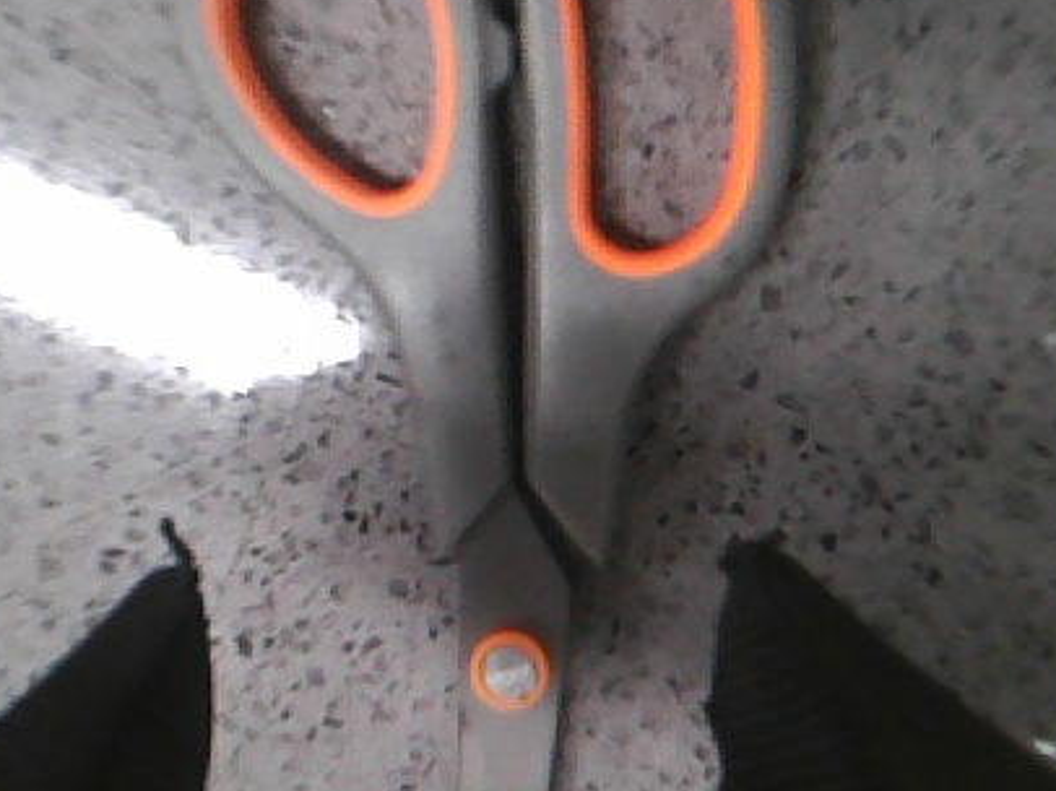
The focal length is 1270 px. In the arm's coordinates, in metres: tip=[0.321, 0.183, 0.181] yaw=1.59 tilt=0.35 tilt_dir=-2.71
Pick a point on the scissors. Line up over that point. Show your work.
Scissors: at (521, 381)
Spot straight below the gripper: (534, 530)
Offset right in the image ≈ -0.002 m
Offset up in the image ≈ 0.020 m
Image right, in the arm's axes = (cos(yaw), sin(yaw)) = (cos(1.59), sin(1.59)) = (-0.019, 1.000)
Image up, in the arm's axes = (-sin(yaw), cos(yaw)) = (-1.000, -0.019)
Move = offset right · image right + offset up · image up = -0.002 · (-0.019, 1.000) + 0.020 · (-1.000, -0.019) = (-0.020, -0.002) m
New position = tip + move = (0.321, 0.183) + (-0.020, -0.002) = (0.301, 0.181) m
Length of the move = √((-0.020)² + (-0.002)²) = 0.02010 m
Lined up already (within 0.02 m)? 0.02010 ≥ 0.02, so no
